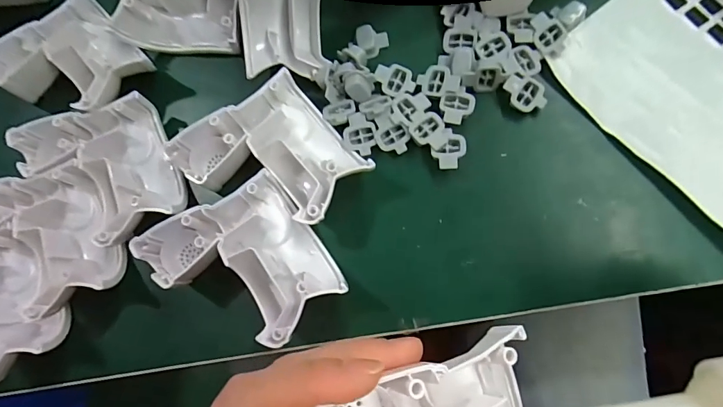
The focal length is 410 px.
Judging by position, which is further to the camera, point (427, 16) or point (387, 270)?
point (427, 16)

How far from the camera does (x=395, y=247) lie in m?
0.257

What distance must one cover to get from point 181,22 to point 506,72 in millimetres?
232

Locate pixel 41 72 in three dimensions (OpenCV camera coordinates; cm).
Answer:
(-23.6, -9.6, 30.2)

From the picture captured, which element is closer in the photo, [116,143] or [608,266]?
[608,266]

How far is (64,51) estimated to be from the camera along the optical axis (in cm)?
28.5

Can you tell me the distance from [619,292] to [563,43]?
158mm

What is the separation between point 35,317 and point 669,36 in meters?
0.432

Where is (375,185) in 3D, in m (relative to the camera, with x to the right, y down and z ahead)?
(0.009, -0.012, 0.266)

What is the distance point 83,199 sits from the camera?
28.0 cm

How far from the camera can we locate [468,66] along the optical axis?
262 mm

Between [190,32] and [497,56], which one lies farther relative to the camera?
[190,32]

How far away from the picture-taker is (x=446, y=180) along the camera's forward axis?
0.860 ft

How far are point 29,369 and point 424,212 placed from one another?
10.94 inches

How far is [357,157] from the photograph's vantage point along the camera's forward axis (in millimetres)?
265

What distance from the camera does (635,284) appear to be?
23.3cm

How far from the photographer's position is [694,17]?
258mm

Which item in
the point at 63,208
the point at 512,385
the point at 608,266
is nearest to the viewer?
the point at 512,385

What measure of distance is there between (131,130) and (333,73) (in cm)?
14.4

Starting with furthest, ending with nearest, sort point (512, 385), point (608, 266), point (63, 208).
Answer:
1. point (63, 208)
2. point (608, 266)
3. point (512, 385)

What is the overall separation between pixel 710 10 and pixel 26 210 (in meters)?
0.455

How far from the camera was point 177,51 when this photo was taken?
0.989 ft

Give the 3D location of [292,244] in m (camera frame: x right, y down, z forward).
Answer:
(-0.043, 0.026, 0.257)
